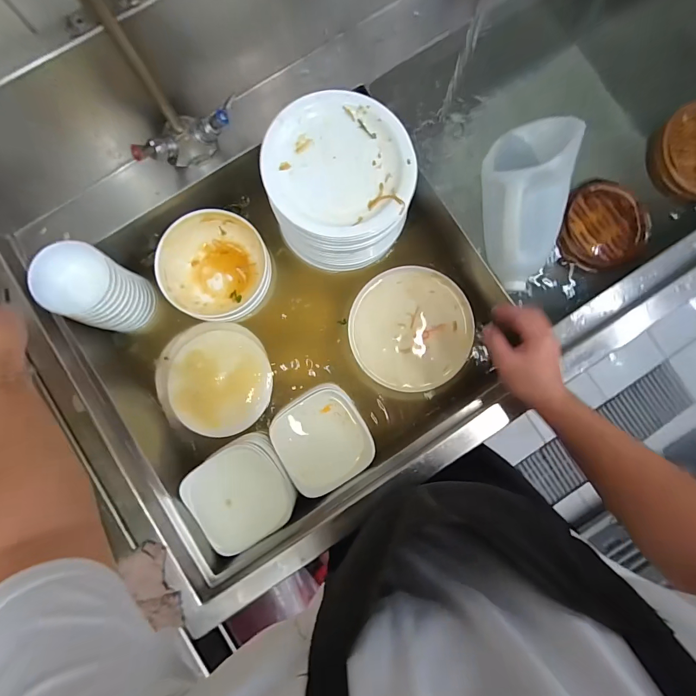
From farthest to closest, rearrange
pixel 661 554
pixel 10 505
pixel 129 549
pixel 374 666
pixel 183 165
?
pixel 183 165 → pixel 129 549 → pixel 661 554 → pixel 10 505 → pixel 374 666

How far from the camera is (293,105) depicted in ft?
1.794

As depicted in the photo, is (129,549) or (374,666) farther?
(129,549)

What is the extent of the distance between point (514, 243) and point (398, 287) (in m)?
0.210

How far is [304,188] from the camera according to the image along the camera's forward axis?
54.9 centimetres

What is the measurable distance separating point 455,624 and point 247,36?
73.9 cm

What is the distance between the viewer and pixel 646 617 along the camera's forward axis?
7.63 inches

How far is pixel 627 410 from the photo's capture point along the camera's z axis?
55.38 inches

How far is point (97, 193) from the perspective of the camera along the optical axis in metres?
0.576

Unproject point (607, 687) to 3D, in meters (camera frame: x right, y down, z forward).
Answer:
(0.118, 0.154, 0.162)

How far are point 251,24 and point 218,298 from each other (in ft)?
1.386

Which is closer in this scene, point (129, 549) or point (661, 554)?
point (661, 554)

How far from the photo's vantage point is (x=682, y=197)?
63.9 centimetres

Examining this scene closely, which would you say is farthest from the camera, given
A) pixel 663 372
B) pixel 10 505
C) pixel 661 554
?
pixel 663 372

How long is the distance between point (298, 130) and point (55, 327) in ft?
1.558

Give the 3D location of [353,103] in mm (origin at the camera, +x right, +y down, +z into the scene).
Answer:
(9, -378, 552)

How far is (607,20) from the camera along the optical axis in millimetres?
746

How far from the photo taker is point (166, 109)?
18.88 inches

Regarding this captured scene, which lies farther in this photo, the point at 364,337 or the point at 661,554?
the point at 364,337

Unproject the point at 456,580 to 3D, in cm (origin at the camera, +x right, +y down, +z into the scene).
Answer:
(7.4, 15.8, 24.2)

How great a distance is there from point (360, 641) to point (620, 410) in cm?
161.4

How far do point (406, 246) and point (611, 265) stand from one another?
382mm

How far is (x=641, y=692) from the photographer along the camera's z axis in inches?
6.28
